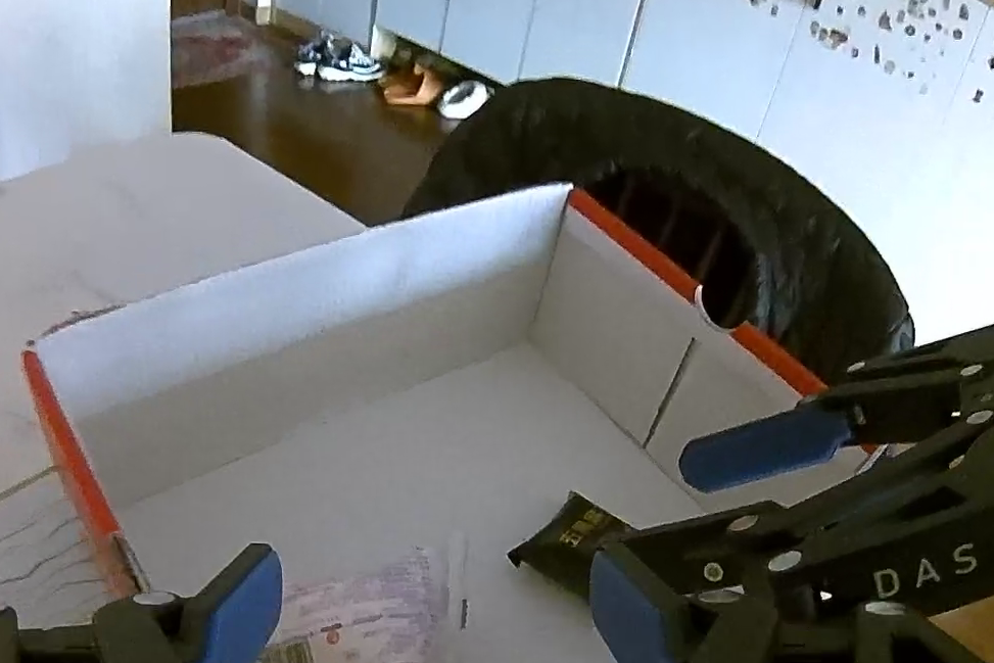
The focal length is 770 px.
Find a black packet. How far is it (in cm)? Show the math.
Position in the image: (561, 551)
Endpoints: (548, 576), (594, 503)
Apparent size = √((594 − 548)² + (576 − 503)²) = 86 px
True size ≈ 3.9 cm
Depth = focal length × true size ÷ apparent size = 770 × 3.9 ÷ 86 = 34.9 cm
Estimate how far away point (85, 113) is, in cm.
116.8
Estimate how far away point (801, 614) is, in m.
0.135
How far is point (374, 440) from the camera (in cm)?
38.3
